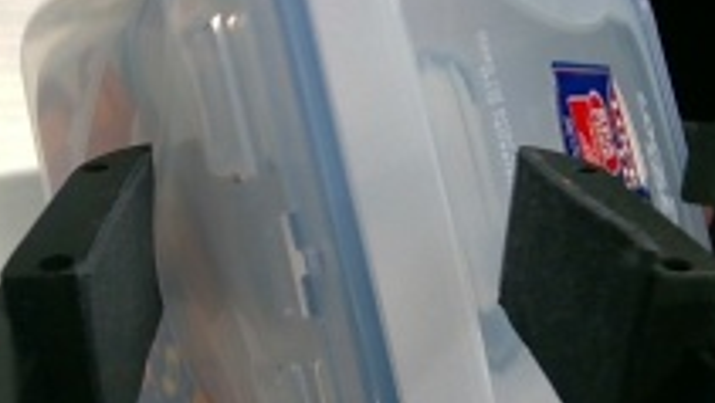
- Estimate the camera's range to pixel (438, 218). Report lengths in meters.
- ~0.160 meters
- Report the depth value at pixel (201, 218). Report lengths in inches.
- ~5.0 inches
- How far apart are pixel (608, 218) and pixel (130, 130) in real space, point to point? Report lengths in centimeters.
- ~9.7 centimeters
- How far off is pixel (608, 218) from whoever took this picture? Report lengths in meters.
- ~0.094 meters
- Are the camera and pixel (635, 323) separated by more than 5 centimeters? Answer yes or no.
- yes
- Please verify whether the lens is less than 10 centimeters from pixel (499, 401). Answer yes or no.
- no
